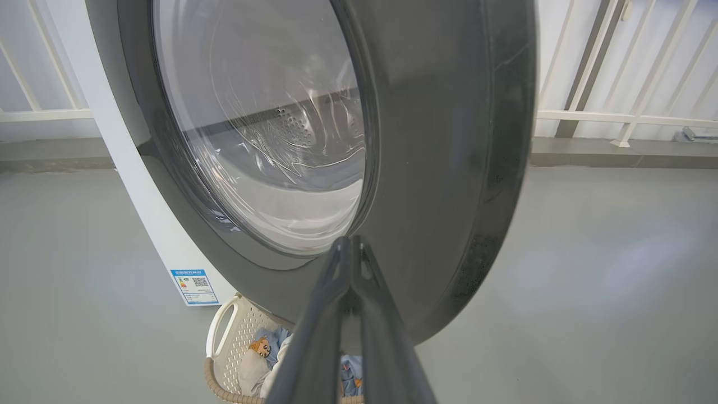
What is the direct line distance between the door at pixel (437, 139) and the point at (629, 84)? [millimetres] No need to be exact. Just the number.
1775
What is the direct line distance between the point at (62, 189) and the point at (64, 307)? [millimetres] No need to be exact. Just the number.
740
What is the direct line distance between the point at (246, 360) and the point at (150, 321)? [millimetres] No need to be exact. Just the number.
273
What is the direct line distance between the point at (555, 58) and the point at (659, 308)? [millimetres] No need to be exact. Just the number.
1075
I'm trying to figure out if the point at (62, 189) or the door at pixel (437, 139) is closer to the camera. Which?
door at pixel (437, 139)
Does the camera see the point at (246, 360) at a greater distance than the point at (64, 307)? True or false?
False
